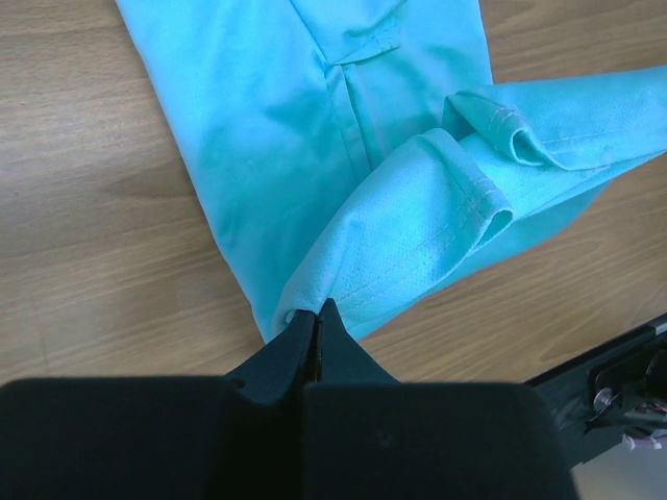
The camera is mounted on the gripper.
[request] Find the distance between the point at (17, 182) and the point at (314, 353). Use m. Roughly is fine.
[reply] 0.20 m
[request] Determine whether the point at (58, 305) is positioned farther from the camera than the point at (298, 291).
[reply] yes
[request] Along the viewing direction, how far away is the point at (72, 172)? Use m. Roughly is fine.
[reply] 0.21 m
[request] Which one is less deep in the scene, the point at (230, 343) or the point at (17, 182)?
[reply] the point at (17, 182)
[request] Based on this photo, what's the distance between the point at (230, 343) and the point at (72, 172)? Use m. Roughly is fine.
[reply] 0.13 m
